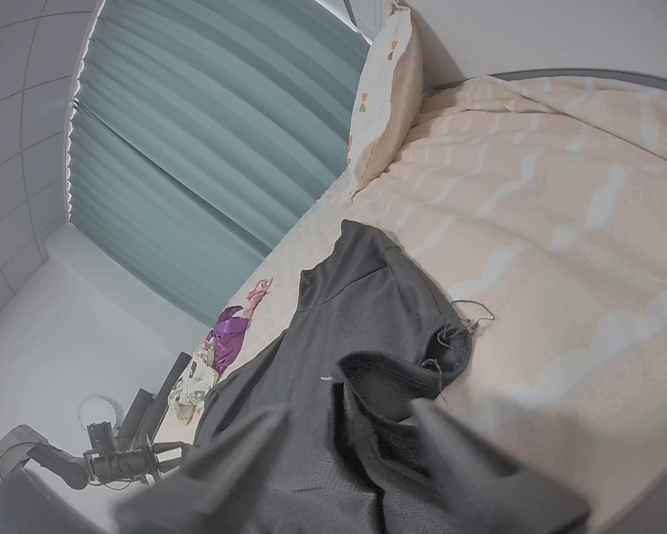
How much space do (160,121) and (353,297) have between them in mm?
2035

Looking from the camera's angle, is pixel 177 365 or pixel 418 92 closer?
pixel 418 92

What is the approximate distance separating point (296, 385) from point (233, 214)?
5.933ft

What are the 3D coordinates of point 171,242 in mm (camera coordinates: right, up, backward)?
(-1527, 248, -1979)

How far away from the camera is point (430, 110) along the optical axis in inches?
19.39

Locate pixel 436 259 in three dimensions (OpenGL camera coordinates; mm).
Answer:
(83, 7, -181)

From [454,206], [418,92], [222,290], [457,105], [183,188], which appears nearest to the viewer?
[454,206]

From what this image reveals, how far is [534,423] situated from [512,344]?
3.9cm

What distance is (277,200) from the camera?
166.6 cm

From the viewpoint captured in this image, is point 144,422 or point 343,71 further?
point 144,422

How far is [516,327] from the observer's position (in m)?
0.093

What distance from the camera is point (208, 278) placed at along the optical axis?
2.193m

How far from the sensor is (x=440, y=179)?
0.265 meters

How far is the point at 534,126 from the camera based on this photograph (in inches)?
6.83

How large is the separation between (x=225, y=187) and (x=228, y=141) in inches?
13.63

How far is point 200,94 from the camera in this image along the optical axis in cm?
124.5

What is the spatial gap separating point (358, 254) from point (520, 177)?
0.614 ft

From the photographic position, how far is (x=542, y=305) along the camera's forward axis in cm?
8.7

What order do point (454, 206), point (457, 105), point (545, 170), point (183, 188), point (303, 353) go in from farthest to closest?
point (183, 188) → point (457, 105) → point (303, 353) → point (454, 206) → point (545, 170)

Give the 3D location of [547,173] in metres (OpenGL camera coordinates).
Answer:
(0.154, 0.071, -0.127)

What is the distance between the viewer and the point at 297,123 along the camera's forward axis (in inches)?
52.86

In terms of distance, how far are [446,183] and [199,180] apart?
1.888 meters

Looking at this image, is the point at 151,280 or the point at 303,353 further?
the point at 151,280
